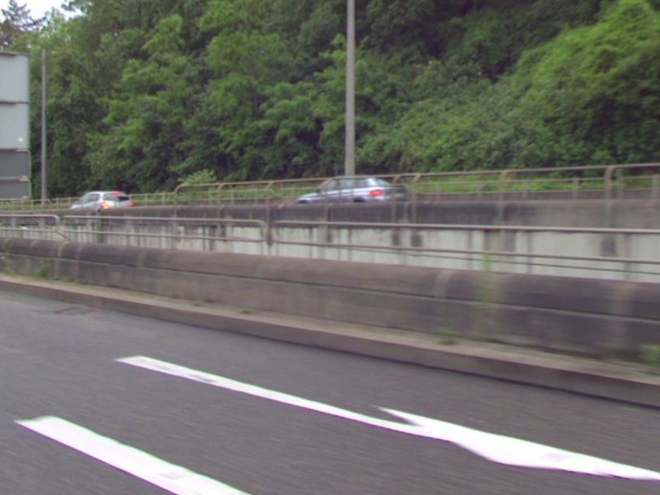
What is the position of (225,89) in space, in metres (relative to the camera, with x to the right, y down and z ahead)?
(-5.20, -7.60, 39.52)

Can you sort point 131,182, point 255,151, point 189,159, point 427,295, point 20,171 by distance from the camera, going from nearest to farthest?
point 427,295 < point 20,171 < point 255,151 < point 189,159 < point 131,182

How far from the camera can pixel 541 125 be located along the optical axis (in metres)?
28.0

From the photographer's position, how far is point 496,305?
23.9 ft

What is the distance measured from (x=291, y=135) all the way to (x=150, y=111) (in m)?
12.5

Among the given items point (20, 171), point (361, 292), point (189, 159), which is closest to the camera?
point (361, 292)

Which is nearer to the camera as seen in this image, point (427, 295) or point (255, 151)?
point (427, 295)

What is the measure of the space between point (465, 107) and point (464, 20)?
34.6 feet

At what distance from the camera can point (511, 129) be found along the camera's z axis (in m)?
28.9

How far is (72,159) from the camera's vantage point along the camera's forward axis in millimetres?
55507

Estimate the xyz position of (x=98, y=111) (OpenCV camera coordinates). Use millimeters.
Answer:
(-16324, -9327, 56373)

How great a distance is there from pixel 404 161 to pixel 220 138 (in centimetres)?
1138

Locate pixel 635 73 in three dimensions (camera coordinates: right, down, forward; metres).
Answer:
(9.20, -5.11, 24.38)

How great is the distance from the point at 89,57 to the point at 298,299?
58.2m

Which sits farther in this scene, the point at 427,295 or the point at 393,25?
the point at 393,25

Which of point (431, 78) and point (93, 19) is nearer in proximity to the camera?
point (431, 78)

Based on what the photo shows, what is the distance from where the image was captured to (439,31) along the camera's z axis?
122ft

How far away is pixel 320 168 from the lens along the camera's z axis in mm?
36830

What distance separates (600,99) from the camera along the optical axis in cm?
2512

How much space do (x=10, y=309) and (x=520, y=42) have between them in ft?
98.0

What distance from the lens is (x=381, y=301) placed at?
820cm

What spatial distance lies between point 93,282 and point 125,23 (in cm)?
5291

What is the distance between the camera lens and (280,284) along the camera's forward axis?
30.5ft
